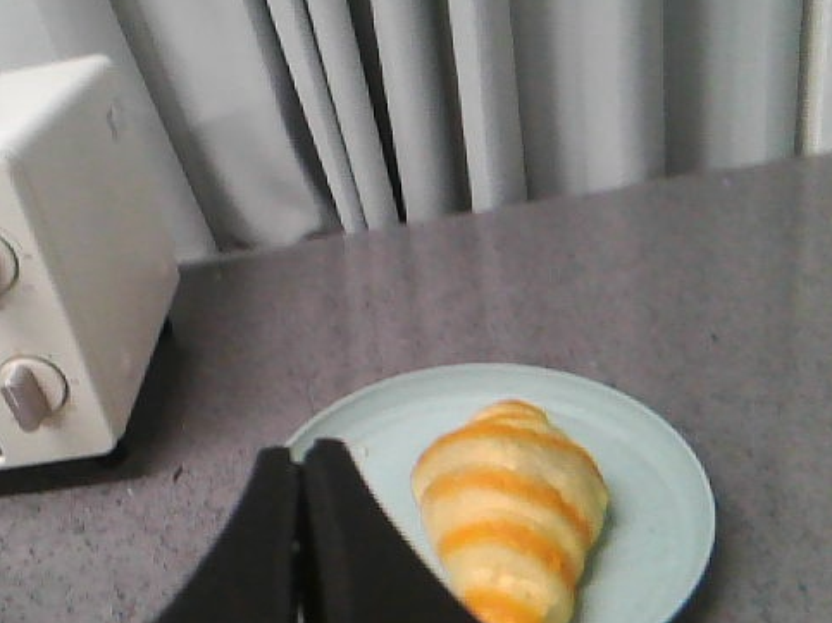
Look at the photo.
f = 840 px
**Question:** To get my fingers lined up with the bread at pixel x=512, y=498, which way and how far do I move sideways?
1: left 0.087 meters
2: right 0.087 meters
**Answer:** 2

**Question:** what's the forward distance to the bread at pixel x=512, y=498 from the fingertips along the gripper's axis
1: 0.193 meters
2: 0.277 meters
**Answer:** 1

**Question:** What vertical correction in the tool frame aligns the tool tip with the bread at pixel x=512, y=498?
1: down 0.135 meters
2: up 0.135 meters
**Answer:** 1

